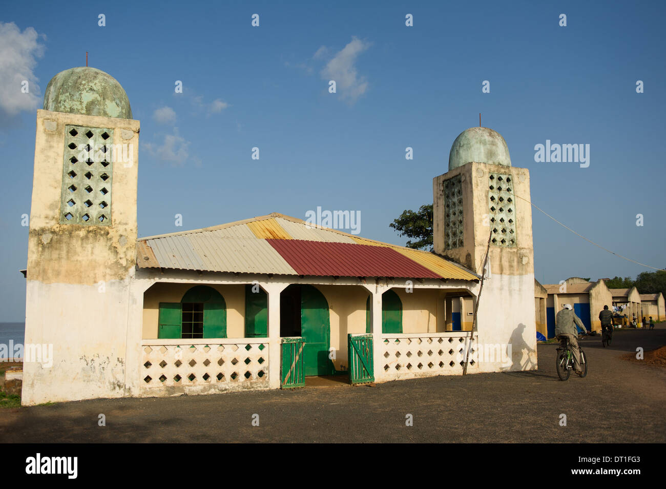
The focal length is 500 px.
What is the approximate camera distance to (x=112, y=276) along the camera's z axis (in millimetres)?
10484

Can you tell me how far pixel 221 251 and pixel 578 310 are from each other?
110 ft

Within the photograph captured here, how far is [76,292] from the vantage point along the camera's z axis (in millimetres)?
10188

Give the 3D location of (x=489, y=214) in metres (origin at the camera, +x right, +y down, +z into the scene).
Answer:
(4.72, -0.90, 15.20)

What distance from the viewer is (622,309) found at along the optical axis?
48438mm

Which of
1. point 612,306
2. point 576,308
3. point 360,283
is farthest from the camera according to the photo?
point 612,306

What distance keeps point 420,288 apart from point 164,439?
9.49m

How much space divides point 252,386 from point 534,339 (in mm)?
8704

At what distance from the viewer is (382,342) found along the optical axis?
12.9 m

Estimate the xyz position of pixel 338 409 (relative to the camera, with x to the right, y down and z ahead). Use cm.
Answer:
(11, 300, 915)

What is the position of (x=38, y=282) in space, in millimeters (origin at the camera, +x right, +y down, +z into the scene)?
(-5816, 754, 9953)

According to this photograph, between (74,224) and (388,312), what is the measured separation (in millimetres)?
8815

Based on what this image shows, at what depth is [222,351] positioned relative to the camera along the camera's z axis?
11117 mm

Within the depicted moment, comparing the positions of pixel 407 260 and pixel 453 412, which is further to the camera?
pixel 407 260

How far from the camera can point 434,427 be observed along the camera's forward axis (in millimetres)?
7609

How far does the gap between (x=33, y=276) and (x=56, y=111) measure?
11.6 ft

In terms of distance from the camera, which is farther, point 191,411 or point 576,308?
point 576,308

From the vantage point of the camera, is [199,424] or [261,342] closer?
[199,424]

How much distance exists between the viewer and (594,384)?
1168 centimetres

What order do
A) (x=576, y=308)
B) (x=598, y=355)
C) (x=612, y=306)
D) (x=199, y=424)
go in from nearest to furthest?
(x=199, y=424) → (x=598, y=355) → (x=576, y=308) → (x=612, y=306)

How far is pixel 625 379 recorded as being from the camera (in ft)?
40.3

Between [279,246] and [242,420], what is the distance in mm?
6066

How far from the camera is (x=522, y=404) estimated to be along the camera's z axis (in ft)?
30.9
